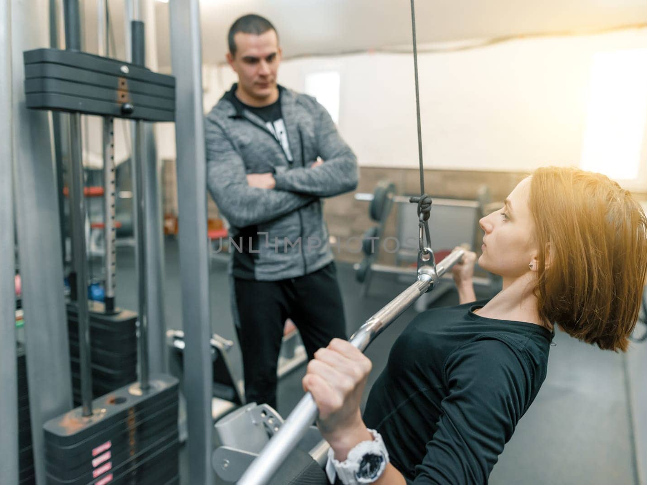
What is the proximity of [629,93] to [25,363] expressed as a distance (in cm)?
314

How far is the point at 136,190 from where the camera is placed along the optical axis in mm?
1151

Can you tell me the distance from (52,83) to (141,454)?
84cm

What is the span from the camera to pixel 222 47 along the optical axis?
2.95 meters

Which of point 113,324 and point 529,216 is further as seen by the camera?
point 113,324

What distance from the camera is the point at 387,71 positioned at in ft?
12.6

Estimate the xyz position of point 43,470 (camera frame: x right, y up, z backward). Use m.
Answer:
(-0.61, -0.50, -0.97)

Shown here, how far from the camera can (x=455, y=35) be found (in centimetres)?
215

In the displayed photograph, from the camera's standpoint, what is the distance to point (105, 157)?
3.34 ft

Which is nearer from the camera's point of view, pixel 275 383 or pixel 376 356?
pixel 275 383

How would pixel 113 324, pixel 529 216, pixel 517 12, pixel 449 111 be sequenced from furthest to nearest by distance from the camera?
pixel 449 111 → pixel 517 12 → pixel 113 324 → pixel 529 216

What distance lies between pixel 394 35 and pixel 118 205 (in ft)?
13.5

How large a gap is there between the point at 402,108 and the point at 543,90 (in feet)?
3.60

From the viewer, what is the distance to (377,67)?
12.6ft

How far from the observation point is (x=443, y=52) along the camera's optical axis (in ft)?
11.4

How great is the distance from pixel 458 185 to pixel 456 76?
914 millimetres

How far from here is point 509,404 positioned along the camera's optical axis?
52cm

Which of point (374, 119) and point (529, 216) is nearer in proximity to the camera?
point (529, 216)

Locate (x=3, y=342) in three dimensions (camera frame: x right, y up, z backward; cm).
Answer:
(-62, -19, -85)

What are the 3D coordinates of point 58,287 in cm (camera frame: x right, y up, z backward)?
(-57, -10, -96)

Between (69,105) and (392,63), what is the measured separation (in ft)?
11.2

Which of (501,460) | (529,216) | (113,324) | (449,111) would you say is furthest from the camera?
(449,111)

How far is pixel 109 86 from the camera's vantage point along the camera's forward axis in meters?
0.89
